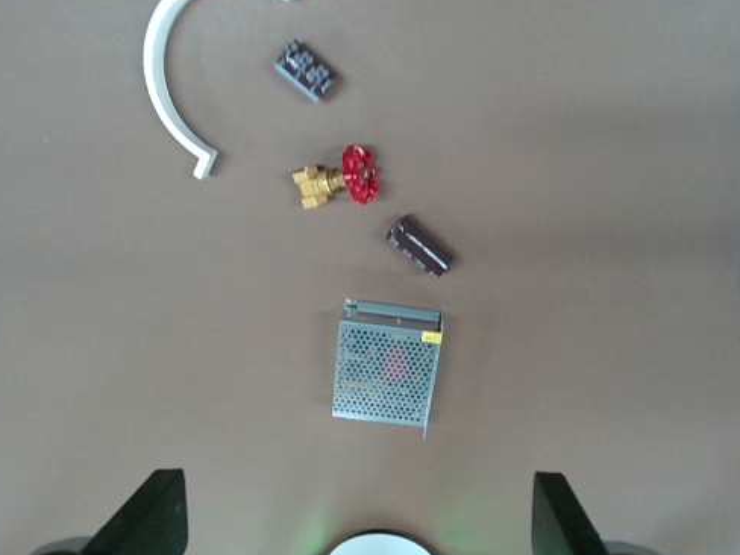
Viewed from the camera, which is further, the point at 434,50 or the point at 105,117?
the point at 105,117

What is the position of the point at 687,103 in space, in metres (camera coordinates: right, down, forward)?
(0.276, -0.151, 0.497)

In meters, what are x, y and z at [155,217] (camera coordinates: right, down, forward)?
(-0.209, -0.058, 0.582)

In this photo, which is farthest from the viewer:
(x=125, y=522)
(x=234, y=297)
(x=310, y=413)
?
(x=310, y=413)

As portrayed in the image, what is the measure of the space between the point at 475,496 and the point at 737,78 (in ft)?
1.64

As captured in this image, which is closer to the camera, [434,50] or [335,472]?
[434,50]

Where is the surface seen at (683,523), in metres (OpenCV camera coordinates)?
(0.364, 0.286, 0.659)

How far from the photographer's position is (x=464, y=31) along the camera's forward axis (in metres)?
0.49

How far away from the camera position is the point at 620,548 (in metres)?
0.67

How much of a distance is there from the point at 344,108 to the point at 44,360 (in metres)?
0.43

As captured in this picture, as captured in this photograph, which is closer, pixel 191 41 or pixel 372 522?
pixel 191 41

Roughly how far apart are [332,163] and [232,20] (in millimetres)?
147

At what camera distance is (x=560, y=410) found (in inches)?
24.36

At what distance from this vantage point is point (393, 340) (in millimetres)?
567

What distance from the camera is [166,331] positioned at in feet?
2.06

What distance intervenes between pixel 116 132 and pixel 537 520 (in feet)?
1.75

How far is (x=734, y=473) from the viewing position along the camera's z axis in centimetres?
62.9

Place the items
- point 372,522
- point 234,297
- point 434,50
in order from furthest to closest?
point 372,522 > point 234,297 > point 434,50

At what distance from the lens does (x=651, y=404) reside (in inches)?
23.89

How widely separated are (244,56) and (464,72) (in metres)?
0.19

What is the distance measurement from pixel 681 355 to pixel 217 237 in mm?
482

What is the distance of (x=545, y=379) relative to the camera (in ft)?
1.99

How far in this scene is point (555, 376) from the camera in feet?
1.99
